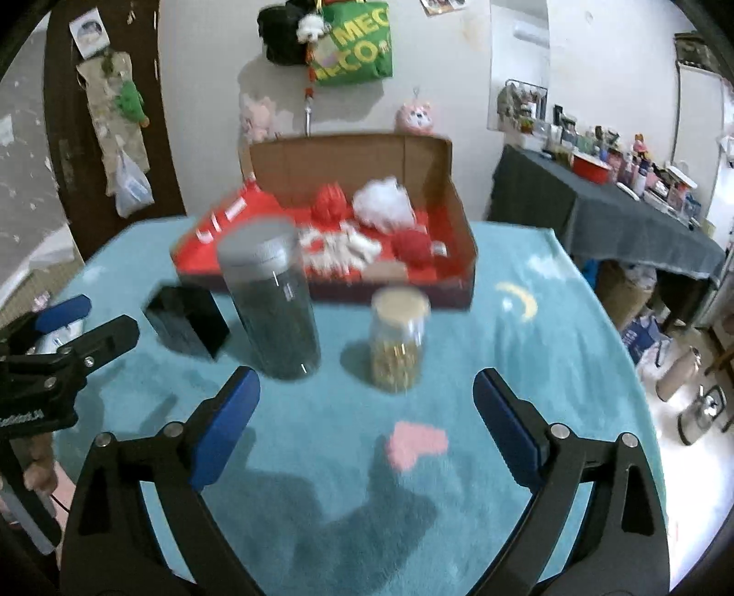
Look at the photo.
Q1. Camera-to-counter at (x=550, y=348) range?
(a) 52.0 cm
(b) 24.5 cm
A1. (b) 24.5 cm

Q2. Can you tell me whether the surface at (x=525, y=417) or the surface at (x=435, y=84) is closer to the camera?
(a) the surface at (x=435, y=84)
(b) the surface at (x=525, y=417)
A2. (b) the surface at (x=525, y=417)

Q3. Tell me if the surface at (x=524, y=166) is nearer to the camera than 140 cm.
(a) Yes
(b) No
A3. (a) Yes

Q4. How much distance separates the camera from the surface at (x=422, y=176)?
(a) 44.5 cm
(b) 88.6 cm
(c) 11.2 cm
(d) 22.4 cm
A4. (a) 44.5 cm

